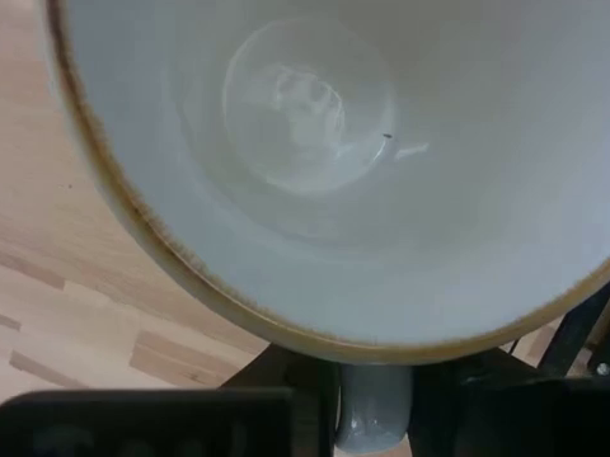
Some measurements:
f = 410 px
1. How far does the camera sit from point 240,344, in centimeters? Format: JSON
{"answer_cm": 35.4}
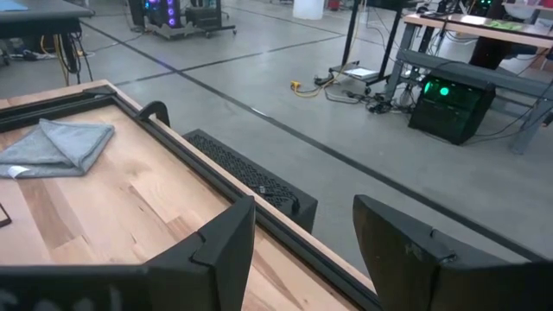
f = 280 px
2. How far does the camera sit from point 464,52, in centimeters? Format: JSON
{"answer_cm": 290.1}
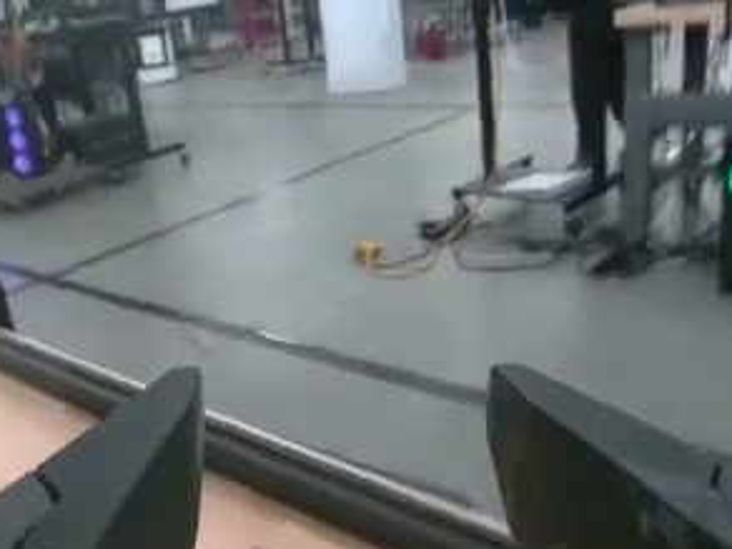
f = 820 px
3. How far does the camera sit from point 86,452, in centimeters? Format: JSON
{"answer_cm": 7.6}
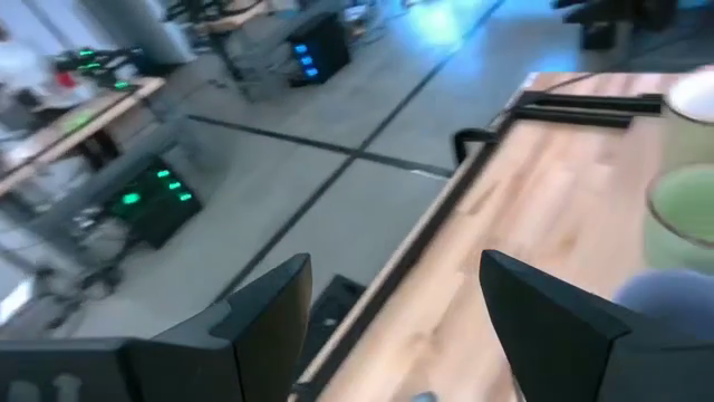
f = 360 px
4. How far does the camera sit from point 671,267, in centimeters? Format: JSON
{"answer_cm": 30.1}
